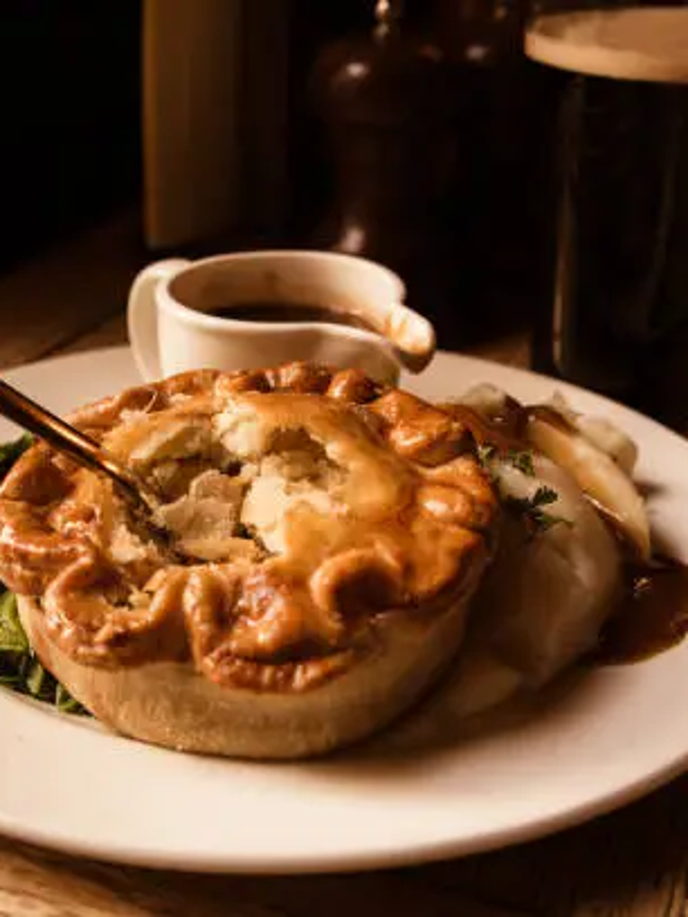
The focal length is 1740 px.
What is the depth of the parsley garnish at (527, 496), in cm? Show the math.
Edge pixels: (485, 445), (543, 532)
Physical size ≈ 2.3 cm
Apparent size = √((543 - 485)² + (532 - 445)²) = 105 px
Distance from the camera = focal length × physical size / apparent size = 1740 × 2.3 / 105 = 38.1 cm
